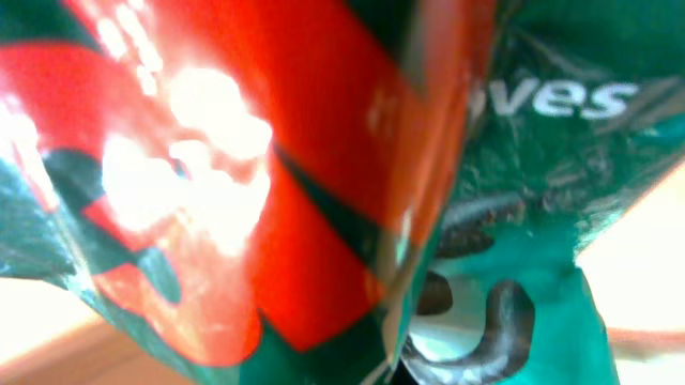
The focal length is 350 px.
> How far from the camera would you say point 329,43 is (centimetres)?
3.9 centimetres
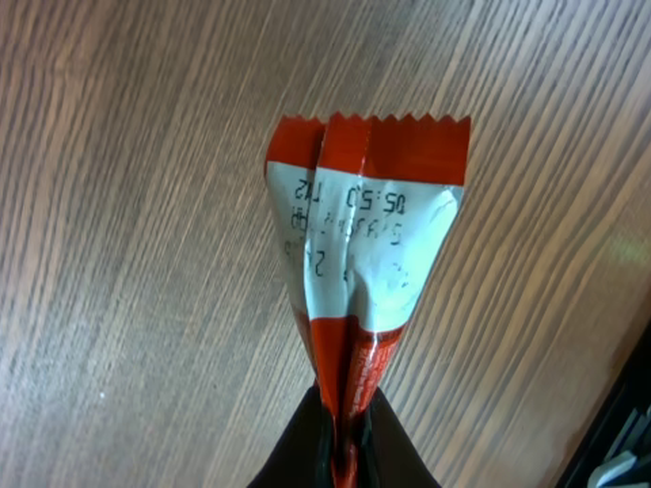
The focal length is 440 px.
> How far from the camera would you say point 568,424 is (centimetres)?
30.4 centimetres
